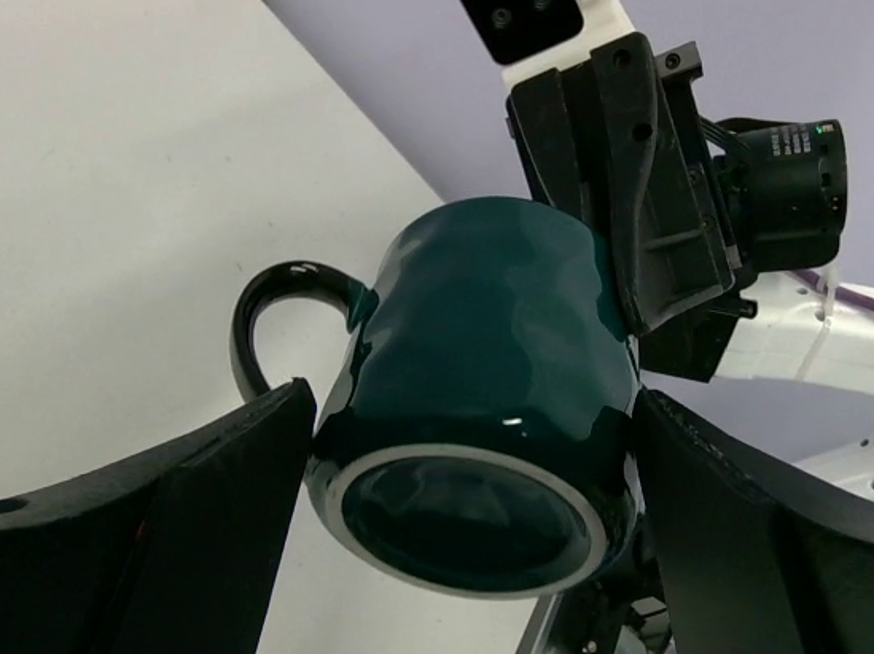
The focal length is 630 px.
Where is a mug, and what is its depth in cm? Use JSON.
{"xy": [510, 312], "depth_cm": 13.9}
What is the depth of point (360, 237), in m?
0.641
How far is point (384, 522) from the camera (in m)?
0.151
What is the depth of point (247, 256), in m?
0.543
